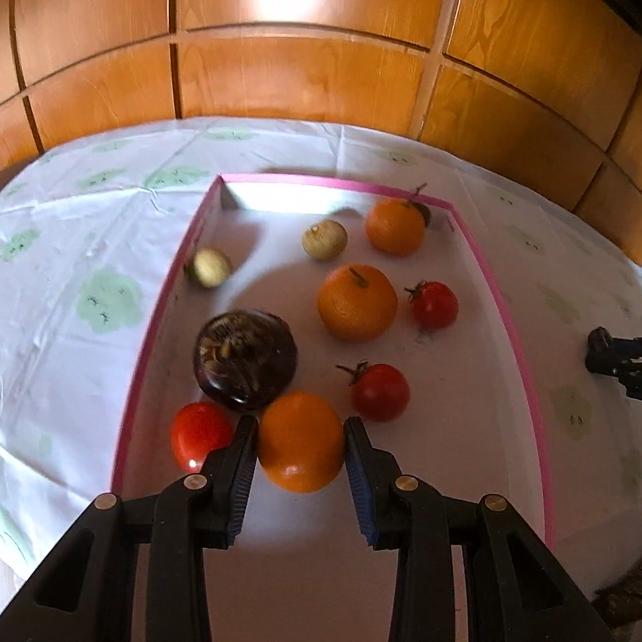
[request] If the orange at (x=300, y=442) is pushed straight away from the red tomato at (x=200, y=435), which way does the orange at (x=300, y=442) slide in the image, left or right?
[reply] right
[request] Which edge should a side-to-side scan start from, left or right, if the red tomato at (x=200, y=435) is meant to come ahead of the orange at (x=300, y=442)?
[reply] left
